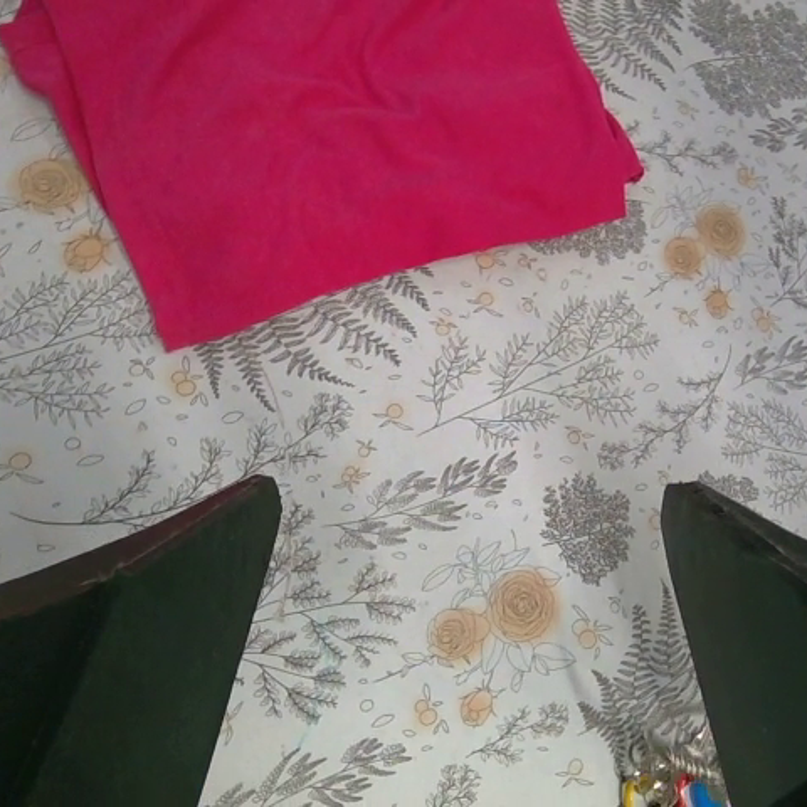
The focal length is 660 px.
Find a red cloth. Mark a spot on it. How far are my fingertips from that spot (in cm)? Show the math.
Where the fingertips would meet: pixel (466, 494), depth ≈ 14.9 cm
Red cloth: pixel (283, 152), depth ≈ 34.6 cm
Forward = object depth − fingertip depth = 34.6 − 14.9 = 19.7 cm
Right of the fingertips ≈ -10.3 cm
Down from the fingertips ≈ -15.7 cm
Distance = √(forward² + right² + down²) = √(19.7² + (-10.3)² + (-15.7)²) = 27.2 cm
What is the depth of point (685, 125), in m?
0.462
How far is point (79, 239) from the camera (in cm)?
32.4
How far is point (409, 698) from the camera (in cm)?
33.1
